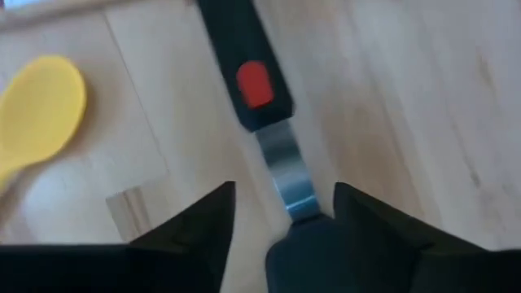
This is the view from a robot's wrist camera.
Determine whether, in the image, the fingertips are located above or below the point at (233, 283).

The fingertips appear above the point at (233, 283) in the image.

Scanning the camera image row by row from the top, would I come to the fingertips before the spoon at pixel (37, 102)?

No.

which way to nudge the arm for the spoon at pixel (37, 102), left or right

Left, I think.

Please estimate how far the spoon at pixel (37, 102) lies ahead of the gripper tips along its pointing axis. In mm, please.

Something like 45mm.

